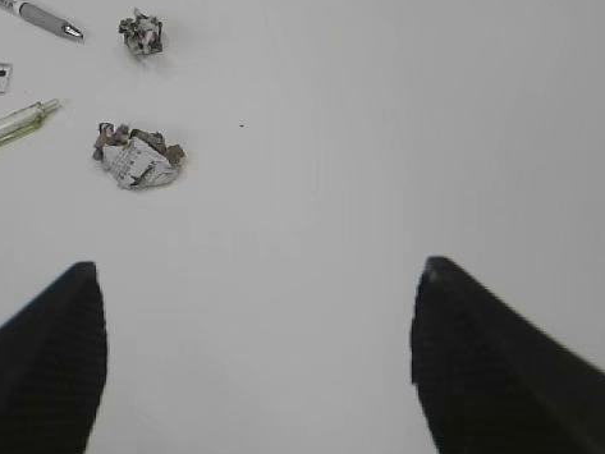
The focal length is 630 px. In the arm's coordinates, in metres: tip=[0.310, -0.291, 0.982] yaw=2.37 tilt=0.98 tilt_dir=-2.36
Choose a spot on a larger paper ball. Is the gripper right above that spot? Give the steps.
Larger paper ball: pixel (140, 155)
Going straight down, the gripper lands at: (238, 435)
Gap right in the image ≈ -0.060 m
Gap up in the image ≈ 0.156 m
Image right, in the arm's axes = (cos(yaw), sin(yaw)) = (cos(2.37), sin(2.37)) = (-0.717, 0.697)
Image up, in the arm's axes = (-sin(yaw), cos(yaw)) = (-0.697, -0.717)
Move = gap right × image right + gap up × image up = -0.060 × (-0.717, 0.697) + 0.156 × (-0.697, -0.717) = (-0.066, -0.154) m
New position = tip + move = (0.310, -0.291) + (-0.066, -0.154) = (0.244, -0.445) m
Distance to move = √((-0.066)² + (-0.154)²) = 0.168 m
Lined up (within 0.02 m)? 0.168 ≥ 0.02, so no
